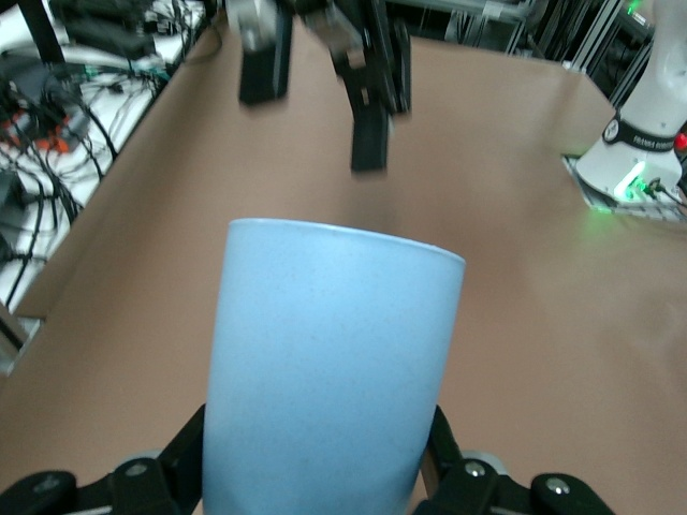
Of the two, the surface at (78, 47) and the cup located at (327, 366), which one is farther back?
surface at (78, 47)
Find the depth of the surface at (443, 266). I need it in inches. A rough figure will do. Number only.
6
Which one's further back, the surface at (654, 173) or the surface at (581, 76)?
surface at (581, 76)
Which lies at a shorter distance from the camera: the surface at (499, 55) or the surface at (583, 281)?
surface at (583, 281)
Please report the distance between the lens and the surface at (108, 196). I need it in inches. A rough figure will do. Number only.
27
